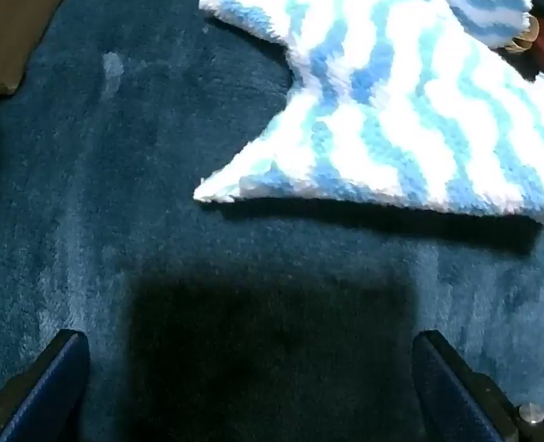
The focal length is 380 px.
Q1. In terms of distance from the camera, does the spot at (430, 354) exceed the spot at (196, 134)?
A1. nope

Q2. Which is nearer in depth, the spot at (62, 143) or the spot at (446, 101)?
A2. the spot at (446, 101)

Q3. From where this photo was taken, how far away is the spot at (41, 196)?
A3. 4.6 in

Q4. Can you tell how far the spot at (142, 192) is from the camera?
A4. 4.7 in

